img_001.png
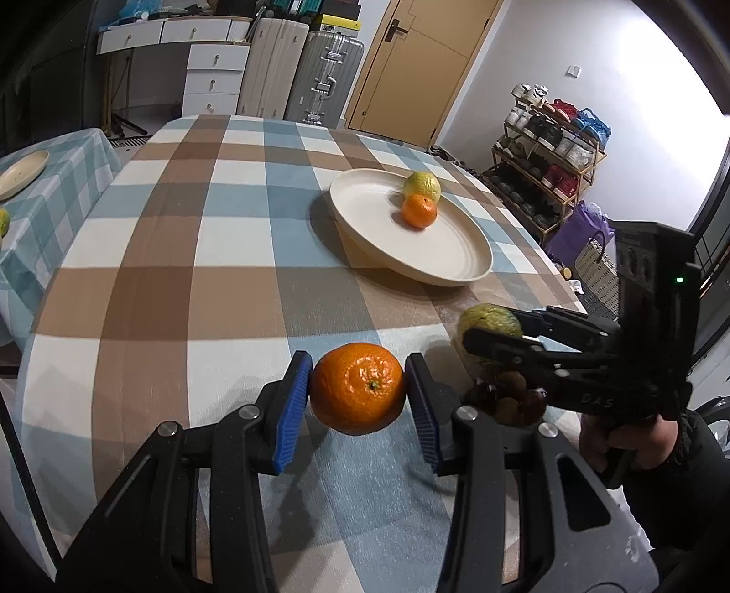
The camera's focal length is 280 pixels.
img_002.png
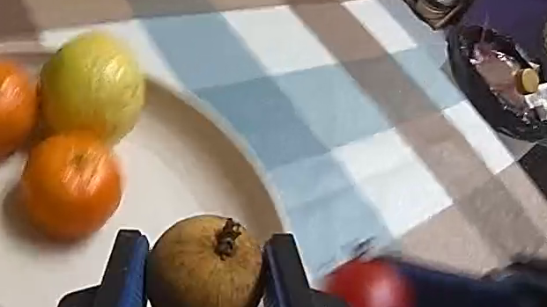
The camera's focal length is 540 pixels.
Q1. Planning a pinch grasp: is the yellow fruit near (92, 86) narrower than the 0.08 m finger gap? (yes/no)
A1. Yes

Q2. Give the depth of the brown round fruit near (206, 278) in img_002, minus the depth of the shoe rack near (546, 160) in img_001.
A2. -1.200 m

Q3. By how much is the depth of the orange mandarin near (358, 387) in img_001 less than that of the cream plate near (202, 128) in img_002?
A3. 0.159 m

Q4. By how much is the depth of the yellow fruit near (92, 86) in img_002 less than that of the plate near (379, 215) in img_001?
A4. 0.087 m

